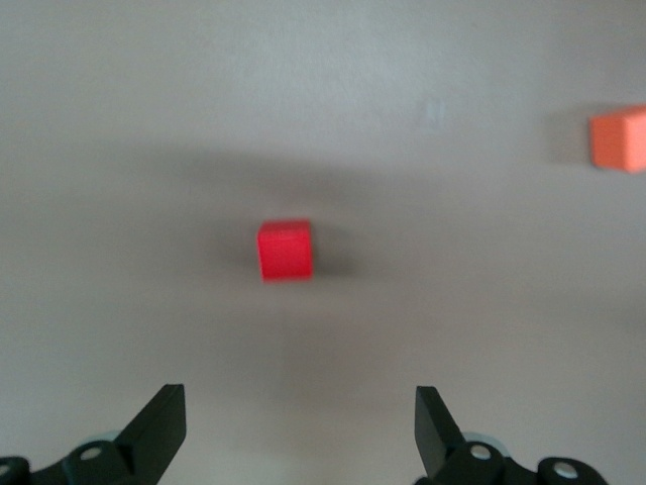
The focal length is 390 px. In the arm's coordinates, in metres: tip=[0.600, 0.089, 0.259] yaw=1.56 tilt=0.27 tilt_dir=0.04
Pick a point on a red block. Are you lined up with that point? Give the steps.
Red block: at (284, 239)
Where the gripper would land: (311, 223)
Gap right in the image ≈ -0.026 m
Gap up in the image ≈ -0.007 m
Image right, in the arm's axes = (cos(yaw), sin(yaw)) = (cos(1.56), sin(1.56)) = (0.011, 1.000)
Image up, in the arm's axes = (-sin(yaw), cos(yaw)) = (-1.000, 0.011)
Move = gap right · image right + gap up · image up = -0.026 · (0.011, 1.000) + (-0.007) · (-1.000, 0.011) = (0.007, -0.026) m
Goal = tip + move = (0.600, 0.089) + (0.007, -0.026) = (0.607, 0.063) m
Length of the move = √(0.007² + (-0.026)²) = 0.027 m
Lined up (within 0.02 m)? 0.027 ≥ 0.02, so no
